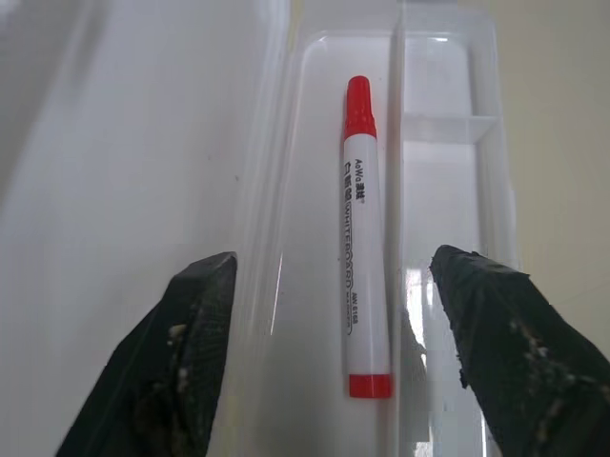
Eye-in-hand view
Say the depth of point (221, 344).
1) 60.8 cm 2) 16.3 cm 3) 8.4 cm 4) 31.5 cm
3) 8.4 cm
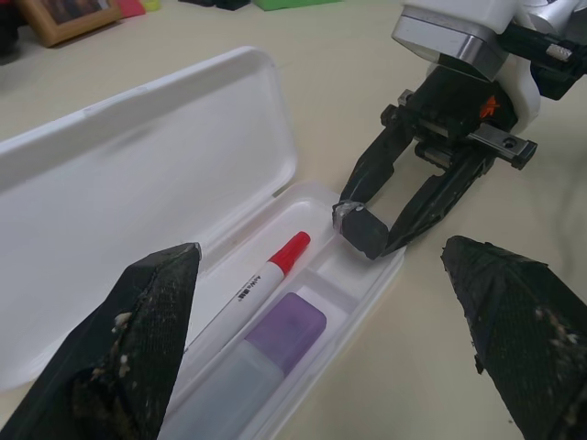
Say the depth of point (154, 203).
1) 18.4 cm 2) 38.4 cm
1) 18.4 cm
